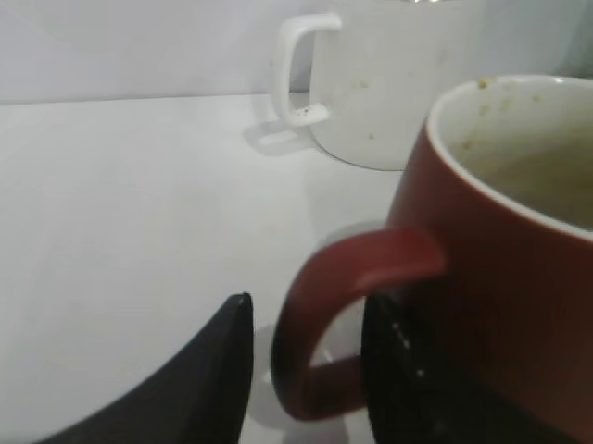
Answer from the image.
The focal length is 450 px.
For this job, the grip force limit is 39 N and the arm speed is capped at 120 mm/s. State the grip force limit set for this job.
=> 39 N
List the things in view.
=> A reddish-brown mug, a white mug, dark gripper fingers and a white surface.
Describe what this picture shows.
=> A close-up of a reddish-brown mug with a pale interior, with dark gripper fingers at its handle and a white mug standing behind it on a white surface.
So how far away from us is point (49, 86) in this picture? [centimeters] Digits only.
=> 29.9
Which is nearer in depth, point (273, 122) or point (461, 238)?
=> point (461, 238)
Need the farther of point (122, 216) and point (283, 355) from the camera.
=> point (122, 216)
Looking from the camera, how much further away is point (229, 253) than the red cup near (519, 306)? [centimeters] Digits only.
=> 10.2
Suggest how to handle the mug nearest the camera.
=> Grip its handle and keep it upright.
